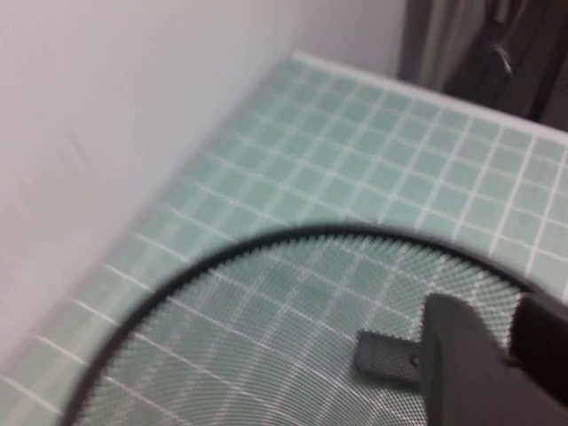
Prompt: If I'm looking through this camera, how far away is the spot at pixel <27, 271>? Reply in plain English.
Response: The depth of the spot at pixel <27, 271> is 47.4 centimetres.

Prompt: Taking depth into account, what's the distance between the spot at pixel <90, 324> and the spot at pixel <273, 309>? Reply in plain English.
Response: The 3D distance between the spot at pixel <90, 324> and the spot at pixel <273, 309> comes to 18.1 centimetres.

Prompt: Say the depth of the spot at pixel <384, 161>. Reply in plain English.
Response: The distance between the lens and the spot at pixel <384, 161> is 60.9 centimetres.

Prompt: The spot at pixel <273, 309> closer than 100 centimetres to the lens? Reply YES or NO.
Response: YES

Prompt: How far is the spot at pixel <90, 324> from where the picture was taken? Reply in plain English.
Response: The estimated depth of the spot at pixel <90, 324> from the camera is 50.9 centimetres.

Prompt: What's the z-distance of the spot at pixel <495, 251> from the camera? Reply in plain English.
Response: Measured from the camera, the spot at pixel <495, 251> is 53.7 centimetres away.

Prompt: Depth reading at the spot at pixel <468, 169>? Reply in plain English.
Response: From the lens, the spot at pixel <468, 169> is about 60.2 centimetres away.

